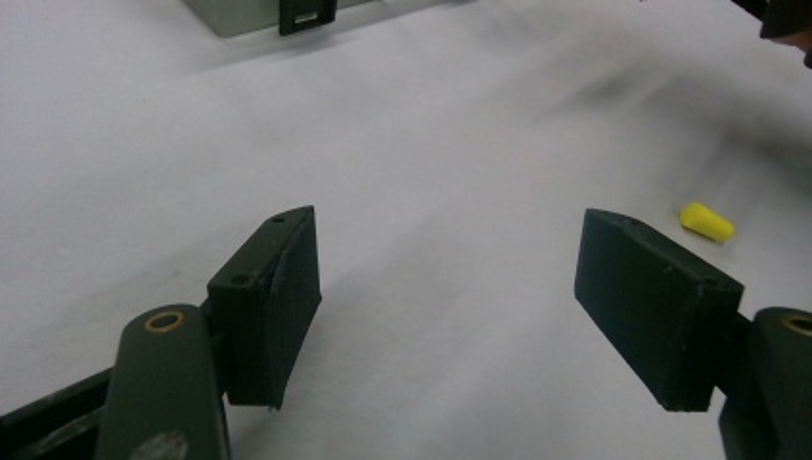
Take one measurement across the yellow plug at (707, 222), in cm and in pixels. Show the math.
True size: about 2.5 cm
Endpoints: (682, 210), (732, 235)
Apparent size = sqrt((732 - 682)^2 + (235 - 210)^2) = 56 px
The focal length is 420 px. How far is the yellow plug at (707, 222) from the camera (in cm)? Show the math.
Depth = focal length * true size / apparent size = 420 * 2.5 / 56 = 18.8 cm
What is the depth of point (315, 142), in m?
0.155
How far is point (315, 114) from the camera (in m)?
0.163
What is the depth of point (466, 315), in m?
0.138
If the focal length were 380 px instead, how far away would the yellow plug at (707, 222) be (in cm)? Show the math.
Depth = focal length * true size / apparent size = 380 * 2.5 / 56 = 17.0 cm
